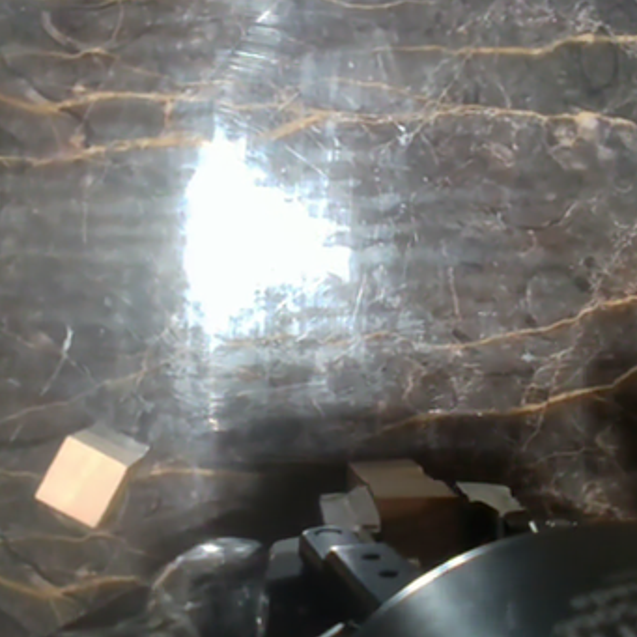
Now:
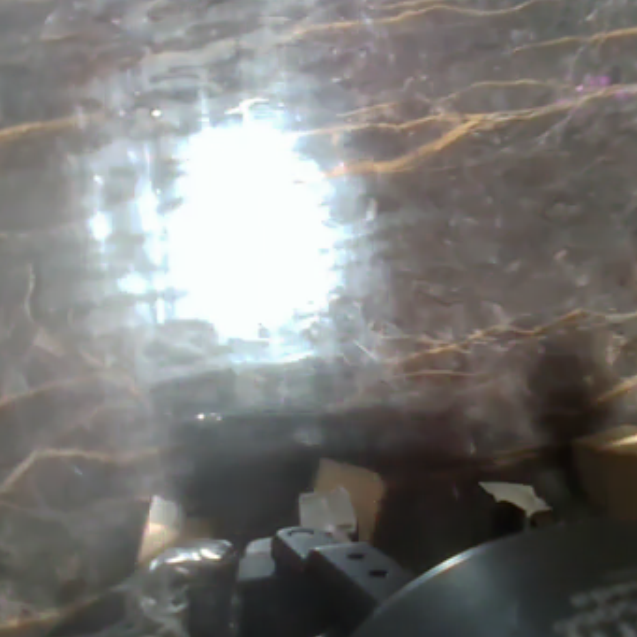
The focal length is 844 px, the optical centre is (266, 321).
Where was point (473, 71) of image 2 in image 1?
[325, 64]
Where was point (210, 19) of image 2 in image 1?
out of view
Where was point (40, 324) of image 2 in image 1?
out of view
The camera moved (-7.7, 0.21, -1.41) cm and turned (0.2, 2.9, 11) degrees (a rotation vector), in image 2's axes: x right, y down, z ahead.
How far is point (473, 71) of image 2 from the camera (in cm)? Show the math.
In image 1: (325, 64)
Lens distortion: small
Without the rotation = (325, 64) rotated by (-0.2, -2.9, -11) degrees = (233, 65)
Parallax in x = 233 - 473 = -240 px
Pixels from centre = 233 - 266 = -33 px
Depth = (focal length · move right - pixels from centre · move ahead) / parallax = (844 · (-7.7) - (-33) · (-1.41)) / (-240) = (-6498.8 - 46.53) / (-240) = -6545.33 / (-240) = 27.3 cm
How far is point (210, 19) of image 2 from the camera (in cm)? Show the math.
In image 1: out of view, so can't triangulate
Estimated depth ≈ 27.0 cm
